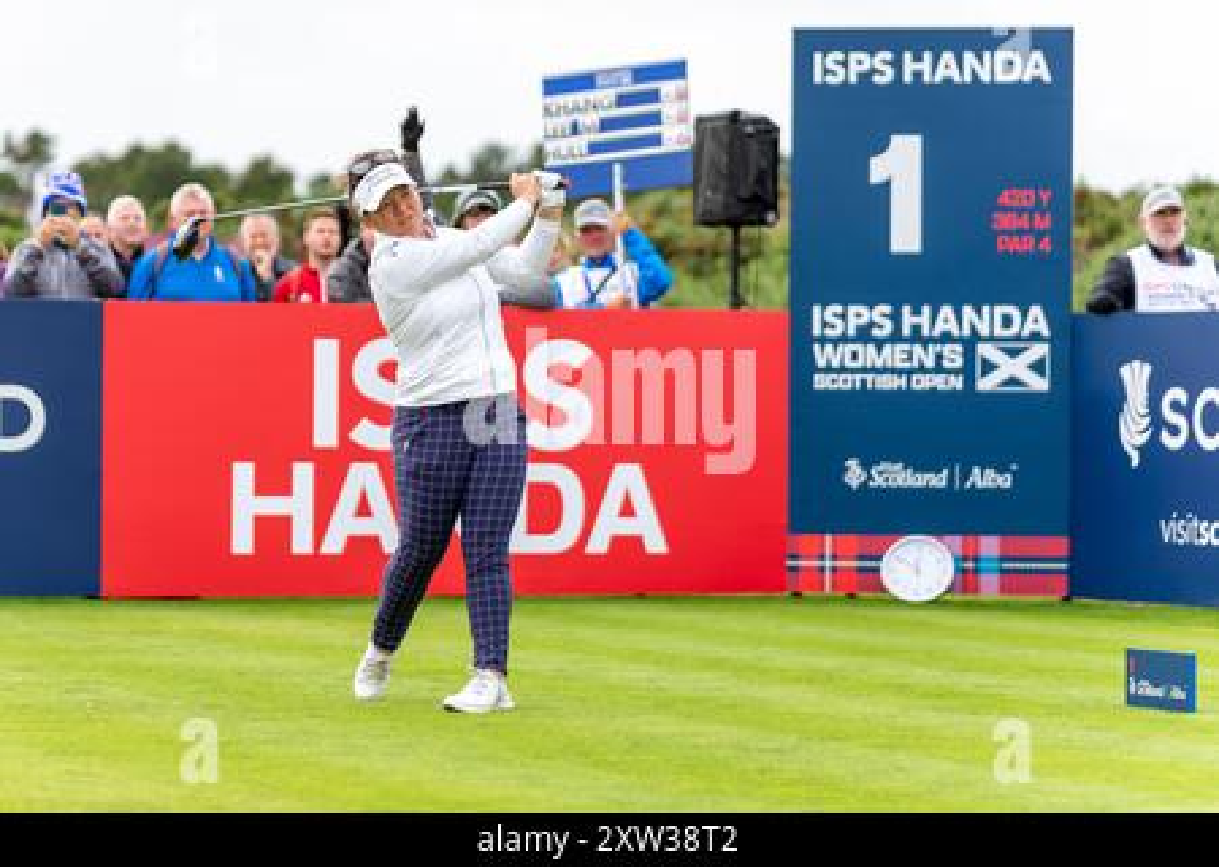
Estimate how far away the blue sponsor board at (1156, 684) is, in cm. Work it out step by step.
Edges: (1125, 680), (1197, 680)
Actual span ≈ 28.3 cm
Span in pixels = 1197 - 1125 = 72 px
Focal length ≈ 3380 px
Depth = focal length * actual span / span in pixels = 3380 * 28.3 / 72 = 1328.5 cm
